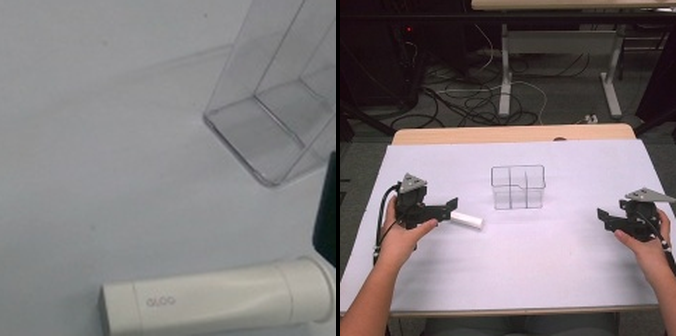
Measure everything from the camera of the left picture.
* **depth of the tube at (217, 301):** 6.5 inches.
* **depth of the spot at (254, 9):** 7.9 inches.
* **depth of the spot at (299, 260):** 7.2 inches.
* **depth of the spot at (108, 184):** 8.3 inches.
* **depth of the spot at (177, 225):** 8.1 inches.
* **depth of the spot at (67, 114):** 9.2 inches.
